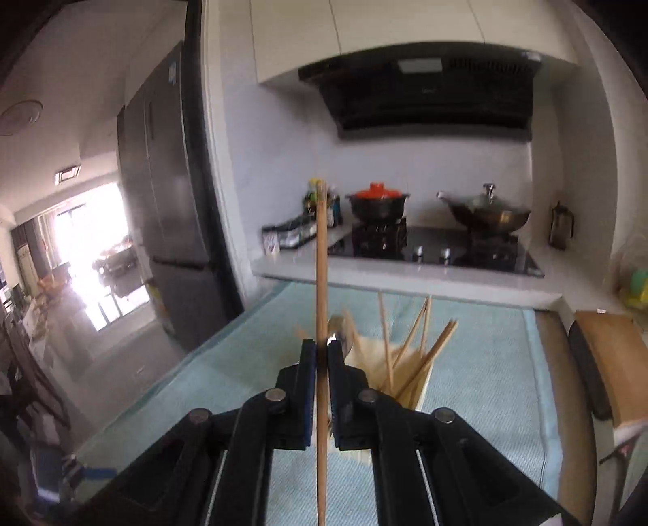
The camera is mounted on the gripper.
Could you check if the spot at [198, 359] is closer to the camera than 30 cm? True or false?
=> False.
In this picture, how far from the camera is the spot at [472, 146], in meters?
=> Around 0.818 m.
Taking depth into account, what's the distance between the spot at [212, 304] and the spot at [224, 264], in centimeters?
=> Around 28.6 cm.
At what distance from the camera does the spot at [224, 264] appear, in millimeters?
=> Around 894 mm.
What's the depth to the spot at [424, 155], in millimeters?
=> Around 949 mm.
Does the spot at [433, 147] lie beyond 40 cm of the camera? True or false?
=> True.
